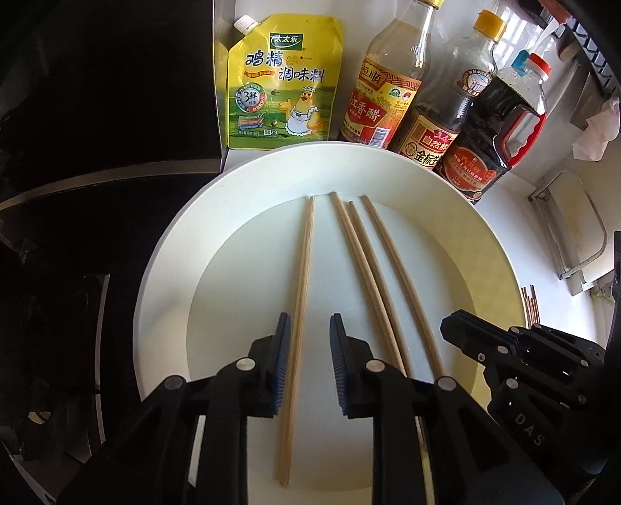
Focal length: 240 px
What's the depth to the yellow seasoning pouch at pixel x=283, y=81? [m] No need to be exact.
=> 0.21 meters
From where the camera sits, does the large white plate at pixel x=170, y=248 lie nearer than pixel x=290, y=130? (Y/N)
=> Y
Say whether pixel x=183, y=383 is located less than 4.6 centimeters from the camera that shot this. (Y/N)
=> N
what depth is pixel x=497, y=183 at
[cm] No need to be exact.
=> 36 centimeters
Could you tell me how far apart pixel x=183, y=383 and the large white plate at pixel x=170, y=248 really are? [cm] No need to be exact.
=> 8 centimeters
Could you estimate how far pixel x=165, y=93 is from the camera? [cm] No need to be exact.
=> 15 centimeters
